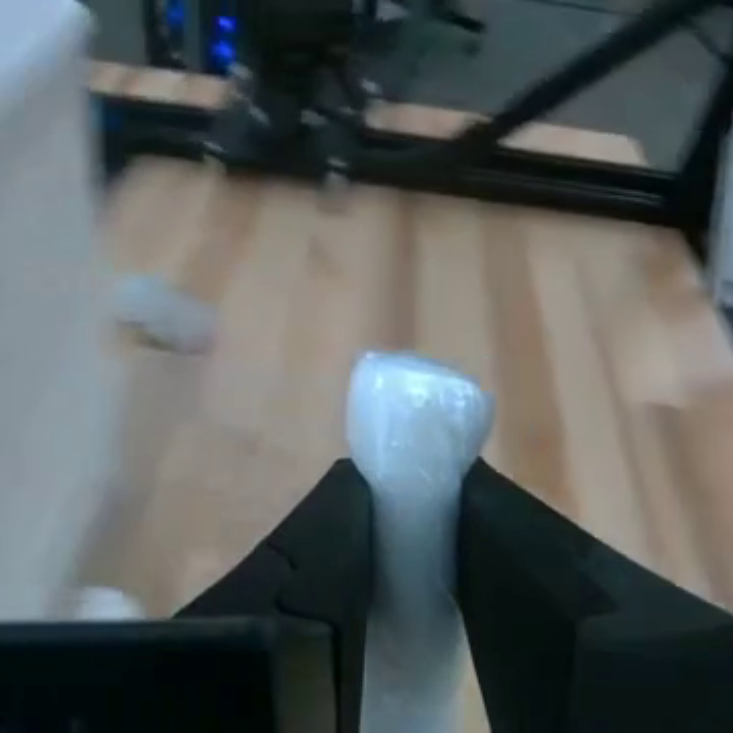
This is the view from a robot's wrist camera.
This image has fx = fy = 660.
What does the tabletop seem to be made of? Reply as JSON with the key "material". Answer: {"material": "wood"}
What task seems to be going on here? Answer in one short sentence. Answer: A gripper is holding a shiny white object above a table, probably to move it.
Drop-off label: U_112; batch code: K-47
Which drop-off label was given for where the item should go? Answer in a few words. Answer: U_112
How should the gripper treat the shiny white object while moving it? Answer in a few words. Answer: Hold it firmly without crushing it.
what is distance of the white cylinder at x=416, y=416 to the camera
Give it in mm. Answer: Looks like 95 millimeters.
